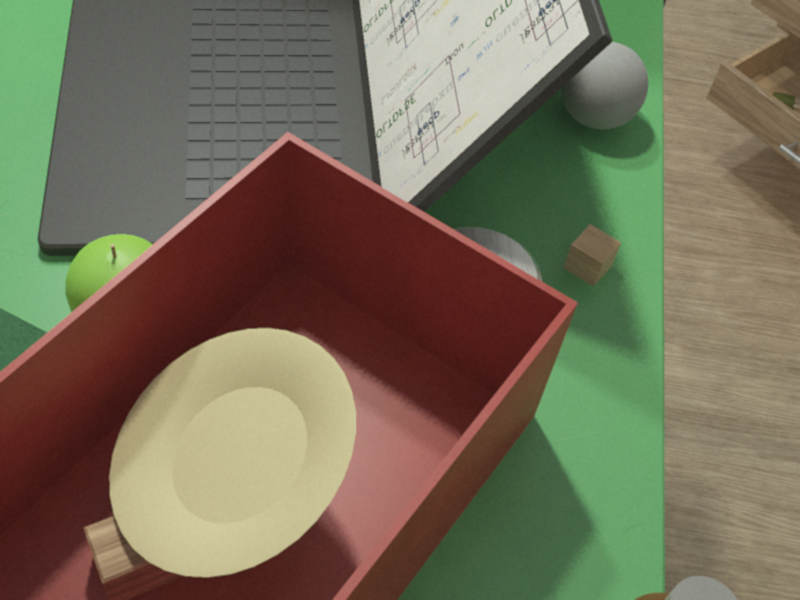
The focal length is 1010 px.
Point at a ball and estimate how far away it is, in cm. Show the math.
Pixel: (607, 89)
Edges: (577, 120), (642, 62)
Span in the image = √((642 - 577)² + (120 - 62)²) = 87 px
True span ≈ 6.3 cm
Depth = focal length × true span / span in the image = 1010 × 6.3 / 87 = 73.1 cm
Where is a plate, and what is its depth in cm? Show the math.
Pixel: (232, 452)
Edges: (135, 550), (330, 355)
Span in the image = √((330 - 135)² + (550 - 355)²) = 276 px
True span ≈ 14.0 cm
Depth = focal length × true span / span in the image = 1010 × 14.0 / 276 = 51.2 cm
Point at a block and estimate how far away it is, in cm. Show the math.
Pixel: (591, 255)
Edges: (577, 276), (604, 233)
Span in the image = √((604 - 577)² + (276 - 233)²) = 51 px
True span ≈ 3.5 cm
Depth = focal length × true span / span in the image = 1010 × 3.5 / 51 = 69.3 cm
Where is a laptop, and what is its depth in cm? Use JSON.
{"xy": [299, 73], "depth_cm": 79.6}
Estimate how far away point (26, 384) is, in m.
0.504
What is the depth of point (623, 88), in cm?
75.5
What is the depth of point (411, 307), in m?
0.636
